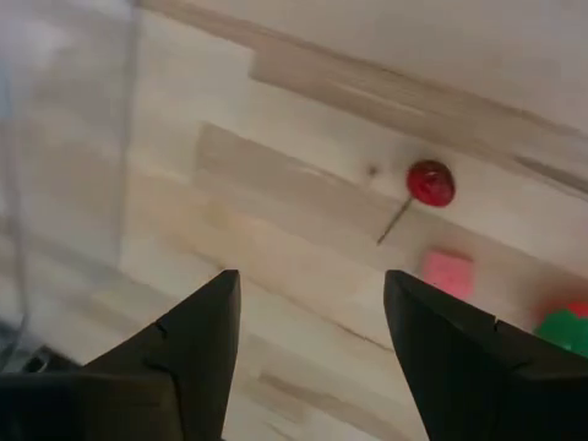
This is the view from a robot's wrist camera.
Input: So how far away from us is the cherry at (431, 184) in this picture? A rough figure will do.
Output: 17 centimeters
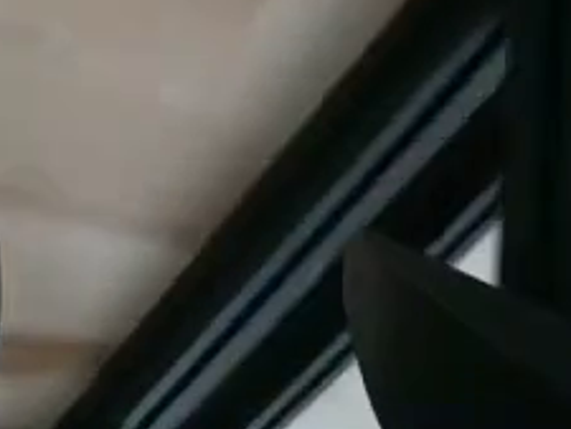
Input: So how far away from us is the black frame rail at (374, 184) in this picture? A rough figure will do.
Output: 23 centimeters
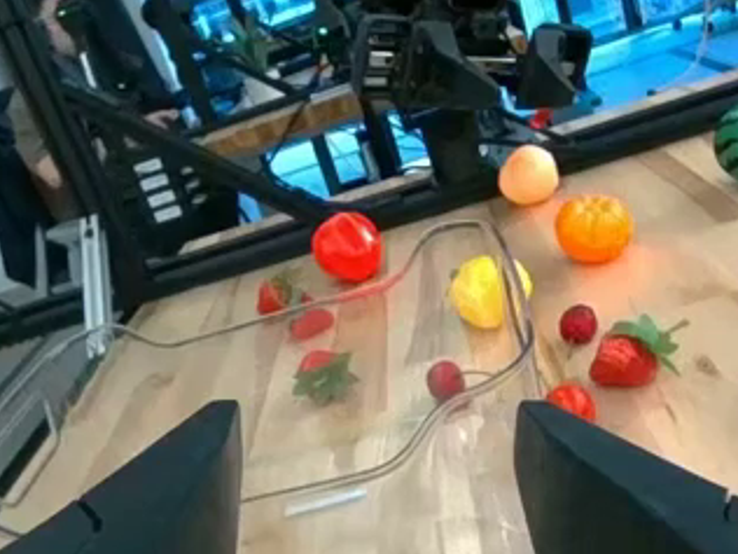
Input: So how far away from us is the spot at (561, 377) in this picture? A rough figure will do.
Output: 43 centimeters
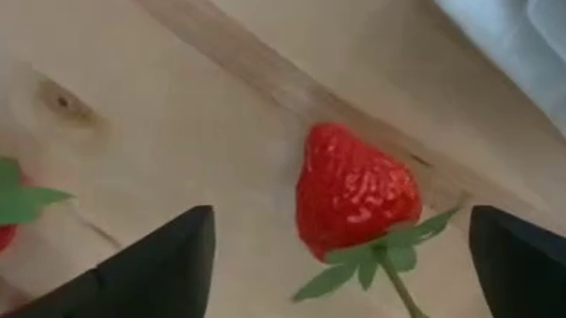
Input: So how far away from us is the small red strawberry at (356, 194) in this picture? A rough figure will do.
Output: 11 centimeters
